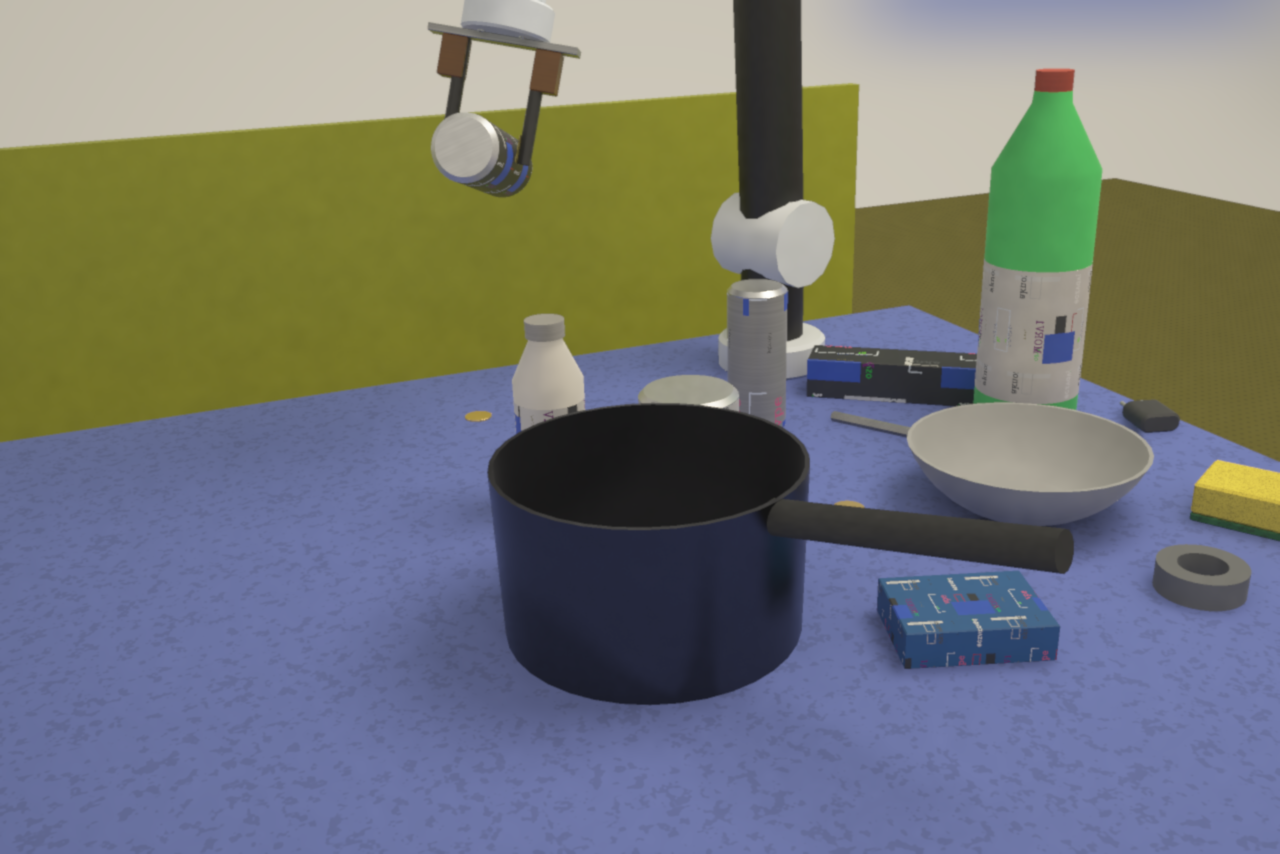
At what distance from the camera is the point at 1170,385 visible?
354.8 cm

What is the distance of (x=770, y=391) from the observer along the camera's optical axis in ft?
3.463

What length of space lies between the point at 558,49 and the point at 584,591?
0.480 meters

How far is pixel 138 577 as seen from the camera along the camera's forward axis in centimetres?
85.9

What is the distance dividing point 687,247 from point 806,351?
0.335 metres

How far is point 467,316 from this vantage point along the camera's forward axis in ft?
4.620

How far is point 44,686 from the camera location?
730 mm

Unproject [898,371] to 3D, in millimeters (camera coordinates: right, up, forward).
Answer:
(246, 53, 1129)

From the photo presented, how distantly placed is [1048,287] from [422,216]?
2.309ft

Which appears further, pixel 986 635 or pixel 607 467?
pixel 607 467

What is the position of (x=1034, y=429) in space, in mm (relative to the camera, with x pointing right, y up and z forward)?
(326, -2, 981)

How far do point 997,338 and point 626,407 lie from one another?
1.214ft

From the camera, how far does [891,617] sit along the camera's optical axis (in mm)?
742

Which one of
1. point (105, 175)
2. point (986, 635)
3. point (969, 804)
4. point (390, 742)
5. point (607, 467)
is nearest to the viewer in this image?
point (969, 804)

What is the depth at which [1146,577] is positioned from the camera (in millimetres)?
811

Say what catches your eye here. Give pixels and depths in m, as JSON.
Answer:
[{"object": "coin", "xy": [478, 416], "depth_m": 1.138}]

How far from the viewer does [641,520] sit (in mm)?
859

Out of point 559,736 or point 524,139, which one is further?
point 524,139
